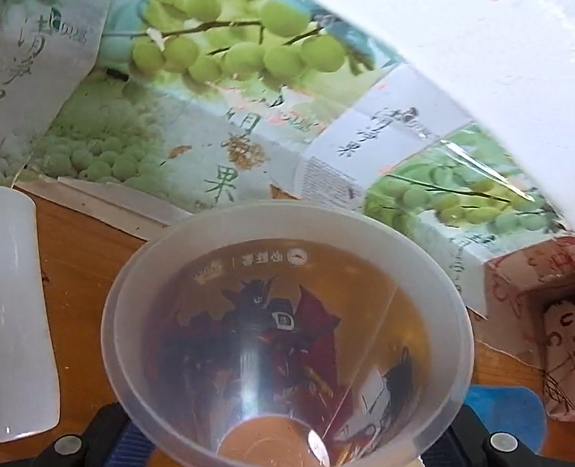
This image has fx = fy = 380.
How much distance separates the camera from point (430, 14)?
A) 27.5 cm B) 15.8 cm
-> B)
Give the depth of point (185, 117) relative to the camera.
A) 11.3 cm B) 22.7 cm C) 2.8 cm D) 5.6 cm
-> B)
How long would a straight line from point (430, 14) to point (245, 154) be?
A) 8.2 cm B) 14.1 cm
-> B)
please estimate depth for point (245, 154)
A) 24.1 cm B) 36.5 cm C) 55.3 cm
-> A)
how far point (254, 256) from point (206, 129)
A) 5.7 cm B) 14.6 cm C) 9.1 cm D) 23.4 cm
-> B)
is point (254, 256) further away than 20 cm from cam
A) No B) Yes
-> A)
